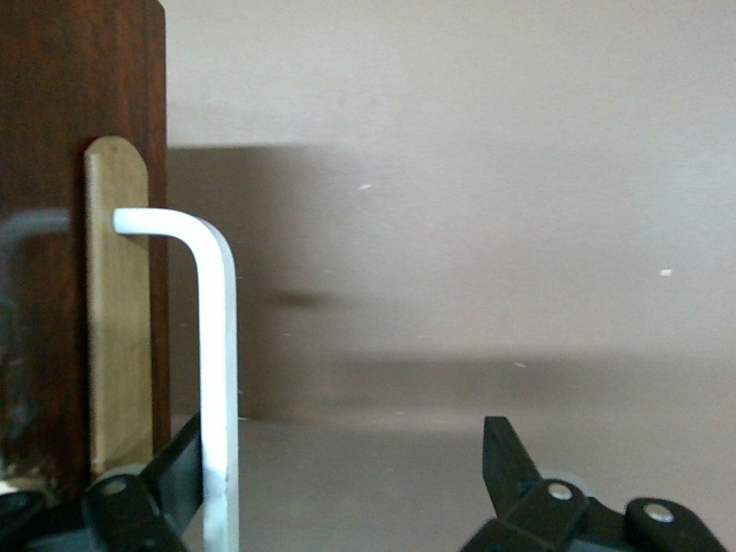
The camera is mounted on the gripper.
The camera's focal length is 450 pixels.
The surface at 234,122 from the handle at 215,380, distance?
7.9 inches or so.
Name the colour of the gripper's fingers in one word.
Black
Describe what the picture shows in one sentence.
An open gripper is near a white bent handle fixed to a light wooden strip on a dark brown wooden panel, with a pale, plain surface behind it.
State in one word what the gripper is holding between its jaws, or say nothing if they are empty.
Nothing
